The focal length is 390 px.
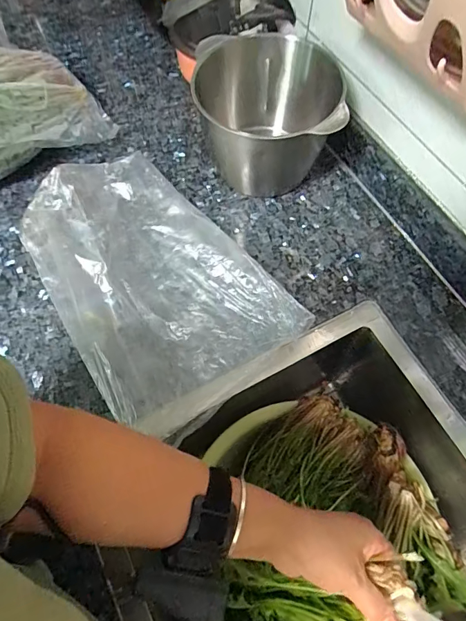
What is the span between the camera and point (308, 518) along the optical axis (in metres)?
0.31

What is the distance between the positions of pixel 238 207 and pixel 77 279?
24.2 cm

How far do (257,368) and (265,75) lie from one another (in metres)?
0.41

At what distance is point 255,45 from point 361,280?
1.085 ft

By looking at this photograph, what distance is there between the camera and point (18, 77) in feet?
1.86

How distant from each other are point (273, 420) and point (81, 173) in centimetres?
41.7

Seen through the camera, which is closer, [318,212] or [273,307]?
[273,307]

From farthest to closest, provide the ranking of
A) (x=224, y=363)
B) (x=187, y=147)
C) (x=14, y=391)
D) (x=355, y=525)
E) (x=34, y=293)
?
(x=187, y=147) → (x=34, y=293) → (x=224, y=363) → (x=355, y=525) → (x=14, y=391)

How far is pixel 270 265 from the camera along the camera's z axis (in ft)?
1.72

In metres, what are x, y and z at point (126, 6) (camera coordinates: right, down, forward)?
(-0.204, -0.583, 0.754)

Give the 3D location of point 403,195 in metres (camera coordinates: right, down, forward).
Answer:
(0.225, -0.152, 0.518)

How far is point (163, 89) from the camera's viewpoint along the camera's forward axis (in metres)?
0.67

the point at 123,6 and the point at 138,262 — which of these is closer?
the point at 138,262

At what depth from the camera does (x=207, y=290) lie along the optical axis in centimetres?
50.1

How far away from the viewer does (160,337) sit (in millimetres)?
473

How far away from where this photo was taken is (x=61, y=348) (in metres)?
0.48

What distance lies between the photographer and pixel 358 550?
313mm

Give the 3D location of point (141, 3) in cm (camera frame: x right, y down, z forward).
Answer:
(-17.6, -59.1, 75.5)

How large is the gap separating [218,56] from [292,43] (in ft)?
0.30

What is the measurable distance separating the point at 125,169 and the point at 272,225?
0.22m

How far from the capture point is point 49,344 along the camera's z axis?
0.49m

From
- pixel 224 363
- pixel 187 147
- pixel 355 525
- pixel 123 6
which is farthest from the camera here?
pixel 123 6

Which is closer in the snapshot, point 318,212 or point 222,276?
point 222,276
